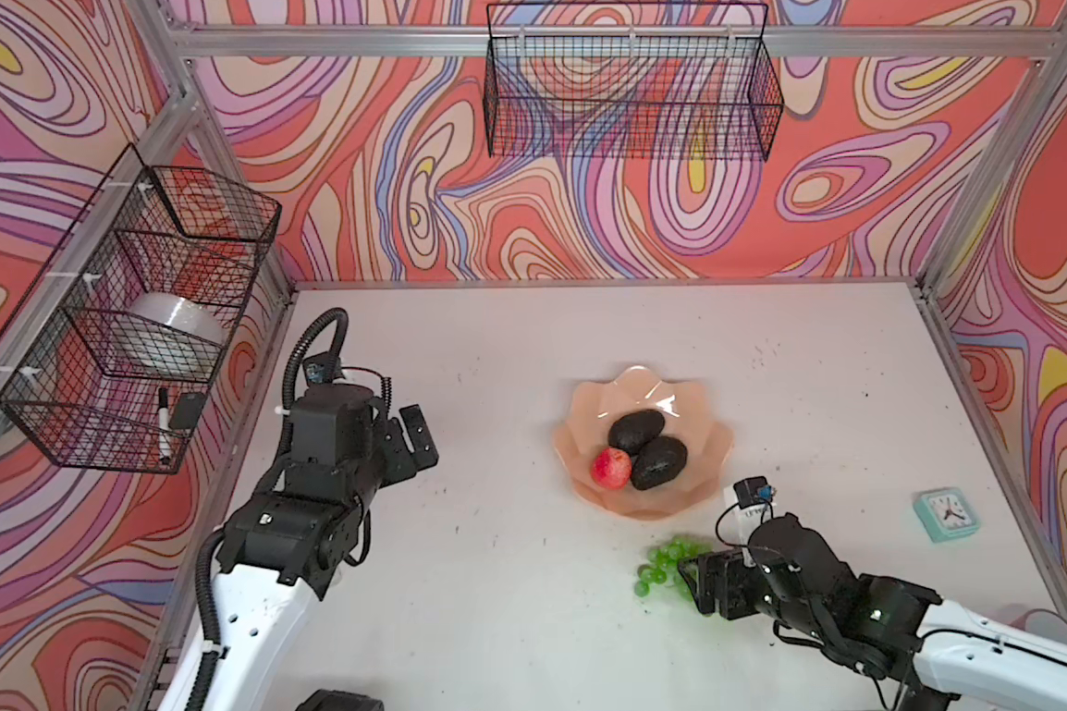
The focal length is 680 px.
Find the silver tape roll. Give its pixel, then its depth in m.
(183, 312), 0.749 m
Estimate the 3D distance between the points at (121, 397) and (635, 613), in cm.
65.9
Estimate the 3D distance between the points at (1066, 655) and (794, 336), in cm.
71.6
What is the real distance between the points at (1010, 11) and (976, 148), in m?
0.22
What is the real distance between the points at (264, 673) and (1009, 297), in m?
1.12
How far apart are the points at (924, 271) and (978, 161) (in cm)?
23.6
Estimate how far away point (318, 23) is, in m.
0.91
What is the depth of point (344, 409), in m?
0.55
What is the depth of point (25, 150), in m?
0.69
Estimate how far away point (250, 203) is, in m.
0.87
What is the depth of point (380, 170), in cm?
109.5
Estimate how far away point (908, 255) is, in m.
1.26
